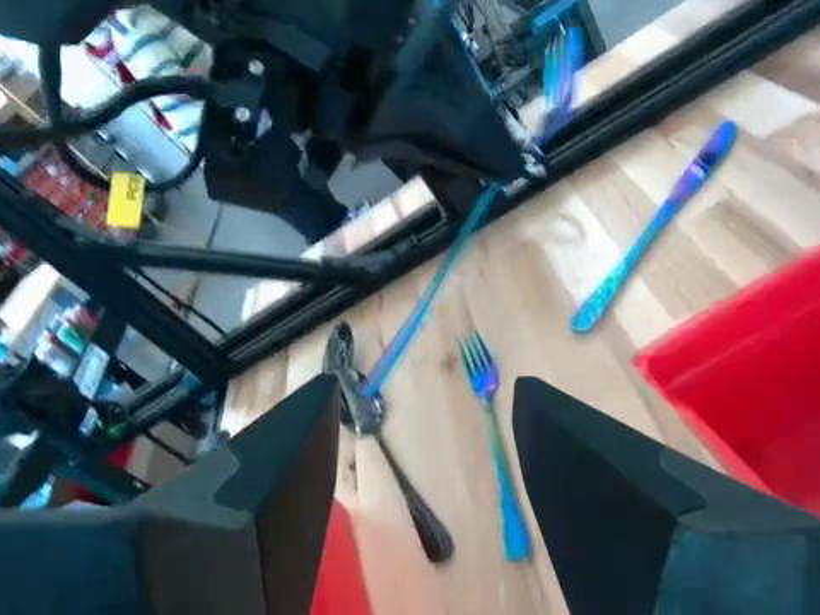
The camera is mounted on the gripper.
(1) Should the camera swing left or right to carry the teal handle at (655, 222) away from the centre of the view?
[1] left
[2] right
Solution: 1
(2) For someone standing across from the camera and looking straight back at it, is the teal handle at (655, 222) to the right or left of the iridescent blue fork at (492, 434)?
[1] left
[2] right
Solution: 1
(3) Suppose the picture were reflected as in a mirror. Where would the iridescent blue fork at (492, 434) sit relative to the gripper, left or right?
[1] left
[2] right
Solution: 1
